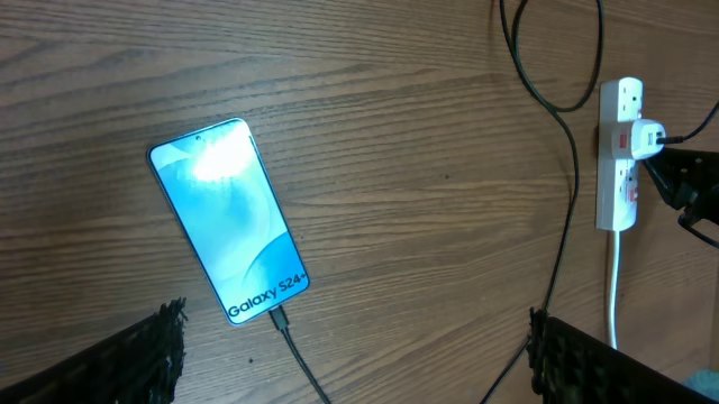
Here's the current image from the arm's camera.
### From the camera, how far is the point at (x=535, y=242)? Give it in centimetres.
That's 46.7 centimetres.

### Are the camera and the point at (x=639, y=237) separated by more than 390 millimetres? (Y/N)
Y

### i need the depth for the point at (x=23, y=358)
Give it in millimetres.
Around 250 millimetres.

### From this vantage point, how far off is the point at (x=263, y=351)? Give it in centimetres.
Estimated at 32.4 centimetres.

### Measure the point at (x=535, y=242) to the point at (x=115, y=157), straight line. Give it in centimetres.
I get 45.8 centimetres.

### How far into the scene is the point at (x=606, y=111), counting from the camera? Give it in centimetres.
48.7 centimetres from the camera.

